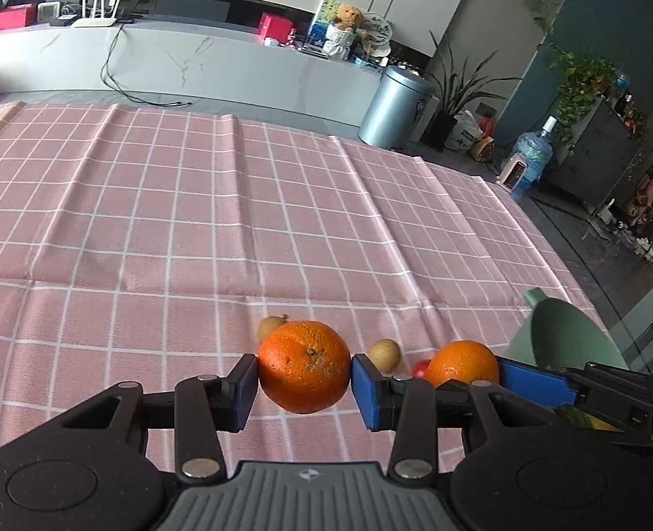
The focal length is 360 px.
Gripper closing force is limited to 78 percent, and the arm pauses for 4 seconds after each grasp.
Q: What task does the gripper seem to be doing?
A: Picking up an orange
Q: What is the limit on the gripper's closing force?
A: The gripper's closing force is limited to 78 percent.
Q: As seen in the photo, which lies farther from the camera: pixel [549, 376] or pixel [120, 330]?
A: Pixel [120, 330]
Q: delta depth the checked cloth located at [161, 224] vs pixel [443, 441]?
A: About 5.2 centimetres
Q: Straight-line distance, pixel [482, 72] to the checked cloth located at [161, 224]?
A: About 236.0 centimetres
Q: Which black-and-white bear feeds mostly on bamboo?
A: The giant panda feeds mostly on bamboo.
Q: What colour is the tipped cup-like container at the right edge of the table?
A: It is a muted green.
Q: Checking: how far is the orange located at [304, 365] from pixel [549, 376]?
A: About 12.6 centimetres
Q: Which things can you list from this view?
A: There are oranges, small brownish round fruits, a small red item, a green container, a checked tablecloth, a metal bin, a large water bottle, potted plants, a teddy bear and a black gripper.
